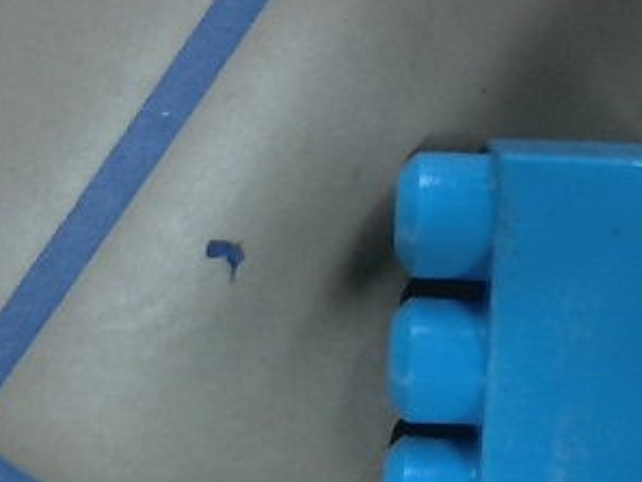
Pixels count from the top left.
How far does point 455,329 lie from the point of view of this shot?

20.9cm

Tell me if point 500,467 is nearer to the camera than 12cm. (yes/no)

No

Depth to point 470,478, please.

21.5cm

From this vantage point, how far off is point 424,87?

22.4cm

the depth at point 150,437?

24.5cm

